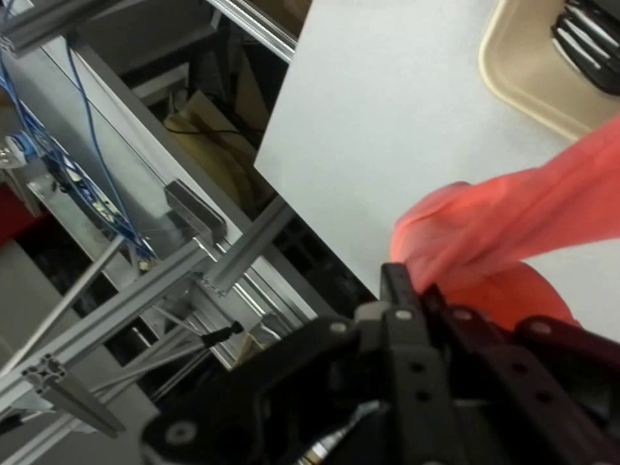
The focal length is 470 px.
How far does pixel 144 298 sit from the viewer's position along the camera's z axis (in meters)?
0.791

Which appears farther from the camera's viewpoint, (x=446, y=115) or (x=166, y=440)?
(x=446, y=115)

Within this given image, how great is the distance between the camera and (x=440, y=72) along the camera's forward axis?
346 mm

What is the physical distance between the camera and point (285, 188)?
0.592m

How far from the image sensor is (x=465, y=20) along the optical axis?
31.0cm

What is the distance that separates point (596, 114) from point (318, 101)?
25.2cm

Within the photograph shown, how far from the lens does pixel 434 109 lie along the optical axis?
0.369 meters

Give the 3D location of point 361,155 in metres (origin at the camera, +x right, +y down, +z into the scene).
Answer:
(0.050, -0.075, 0.458)

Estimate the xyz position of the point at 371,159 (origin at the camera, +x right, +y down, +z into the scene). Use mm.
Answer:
(59, -70, 453)

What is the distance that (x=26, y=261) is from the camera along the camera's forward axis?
2.264m

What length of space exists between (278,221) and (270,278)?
103mm

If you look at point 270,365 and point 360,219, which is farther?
point 360,219

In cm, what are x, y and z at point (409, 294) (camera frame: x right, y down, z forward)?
(3.0, 1.8, 14.1)

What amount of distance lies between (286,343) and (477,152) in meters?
0.300

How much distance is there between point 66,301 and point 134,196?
25.4 cm

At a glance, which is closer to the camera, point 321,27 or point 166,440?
point 166,440

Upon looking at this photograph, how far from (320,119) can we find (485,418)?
1.325ft

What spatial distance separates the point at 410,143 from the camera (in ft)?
1.338

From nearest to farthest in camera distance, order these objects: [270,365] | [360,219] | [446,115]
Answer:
[270,365], [446,115], [360,219]

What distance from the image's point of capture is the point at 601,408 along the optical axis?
4.16 inches

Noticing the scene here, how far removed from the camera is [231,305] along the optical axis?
1068 millimetres

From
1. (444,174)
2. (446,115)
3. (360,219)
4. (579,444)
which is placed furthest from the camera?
(360,219)

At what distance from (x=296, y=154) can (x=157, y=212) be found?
51.6 cm
